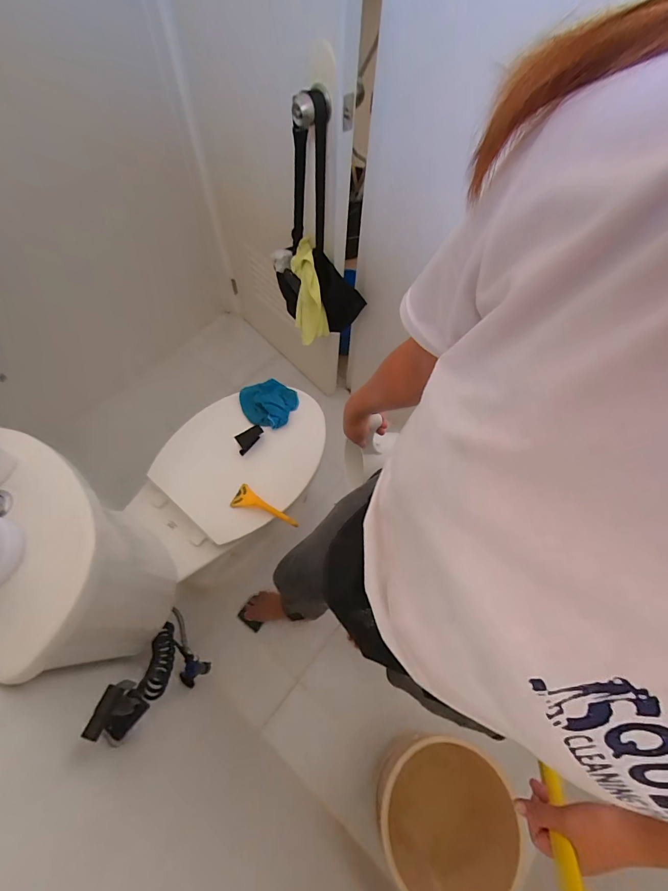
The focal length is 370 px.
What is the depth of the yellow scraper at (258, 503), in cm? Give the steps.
Opposite edges: (230, 502), (298, 524)
Real size parallel to the image plane ≈ 16.7 cm
Apparent size = √((298 − 230)² + (524 − 502)²) = 71 px
Distance from the camera = focal length × real size / apparent size = 370 × 16.7 / 71 = 87.0 cm
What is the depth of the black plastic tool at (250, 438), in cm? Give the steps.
Opposite edges: (239, 451), (262, 428)
Real size parallel to the image plane ≈ 8.4 cm
Apparent size = √((262 − 239)² + (451 − 428)²) = 33 px
Distance from the camera = focal length × real size / apparent size = 370 × 8.4 / 33 = 94.2 cm
